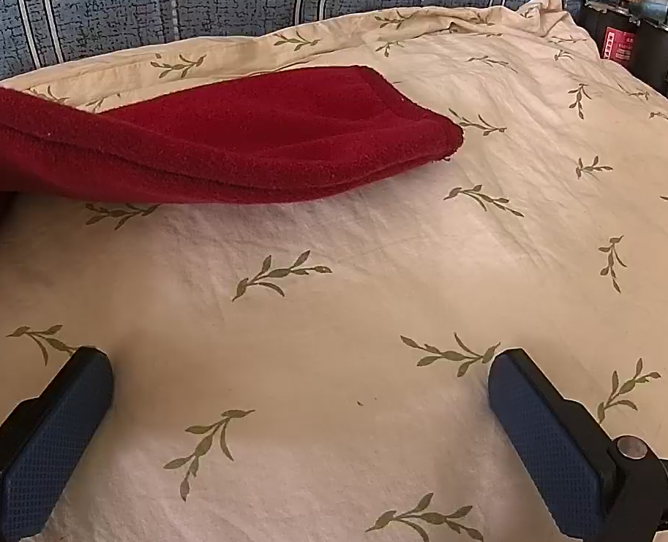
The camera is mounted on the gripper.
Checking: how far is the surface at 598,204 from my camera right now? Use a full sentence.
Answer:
The depth at the surface at 598,204 is 0.148 m.
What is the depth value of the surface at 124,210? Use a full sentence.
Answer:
In camera coordinates, the surface at 124,210 has a depth of 0.126 m.
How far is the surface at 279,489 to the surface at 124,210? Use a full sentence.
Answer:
From the surface at 279,489 to the surface at 124,210 it is 0.092 m.
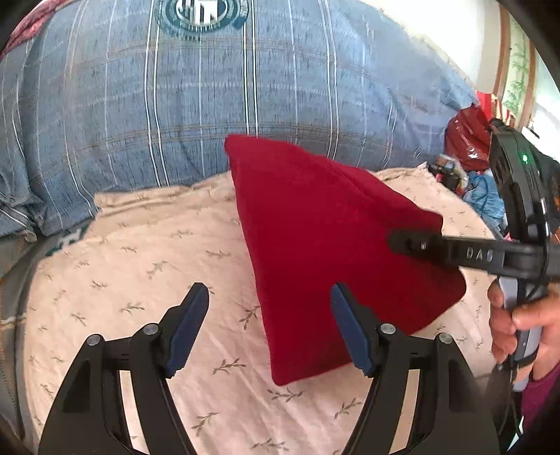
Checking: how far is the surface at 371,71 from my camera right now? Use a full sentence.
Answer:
The depth at the surface at 371,71 is 0.313 m.
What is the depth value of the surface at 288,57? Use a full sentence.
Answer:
In camera coordinates, the surface at 288,57 has a depth of 0.271 m.
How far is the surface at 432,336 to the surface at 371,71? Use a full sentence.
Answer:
From the surface at 432,336 to the surface at 371,71 it is 0.460 m.
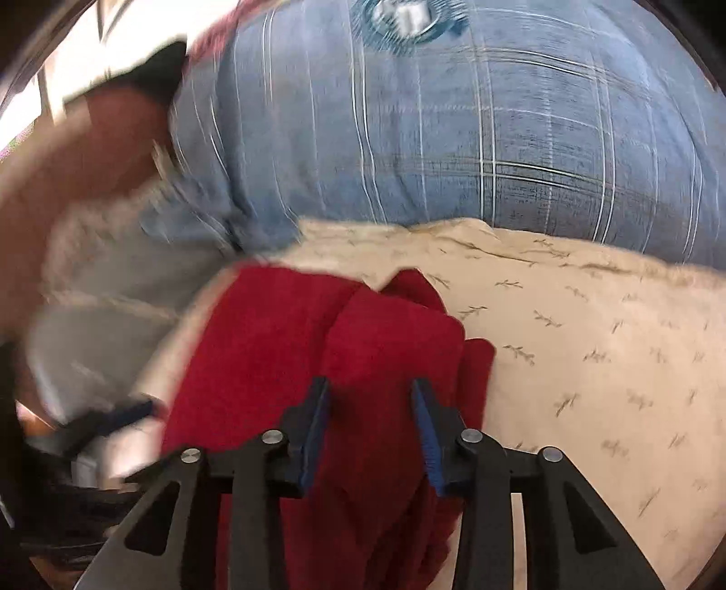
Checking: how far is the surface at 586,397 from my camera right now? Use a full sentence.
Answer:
The depth at the surface at 586,397 is 0.139 m.
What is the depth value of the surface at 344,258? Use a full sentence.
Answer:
In camera coordinates, the surface at 344,258 has a depth of 0.338 m.
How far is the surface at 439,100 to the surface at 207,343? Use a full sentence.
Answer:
From the surface at 439,100 to the surface at 207,343 it is 0.326 m.
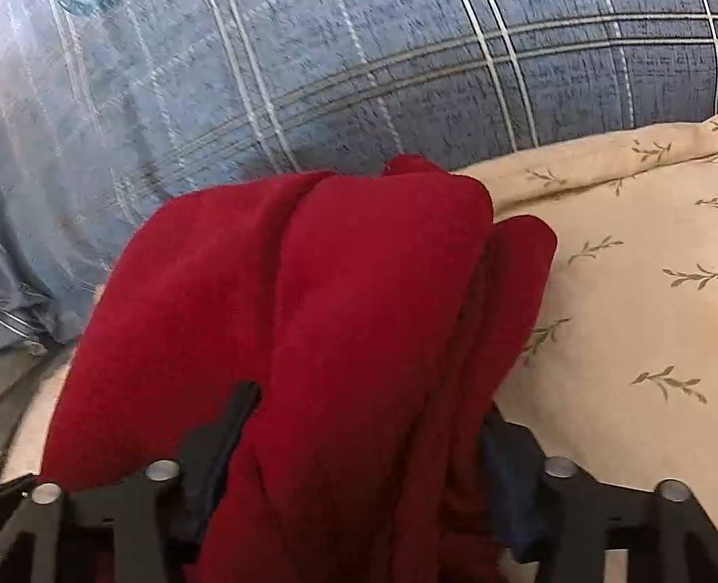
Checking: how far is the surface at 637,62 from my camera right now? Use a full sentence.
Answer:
The depth at the surface at 637,62 is 0.176 m.
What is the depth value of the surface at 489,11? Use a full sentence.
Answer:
In camera coordinates, the surface at 489,11 has a depth of 0.189 m.
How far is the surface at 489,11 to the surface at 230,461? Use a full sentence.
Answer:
From the surface at 489,11 to the surface at 230,461 it is 0.243 m.
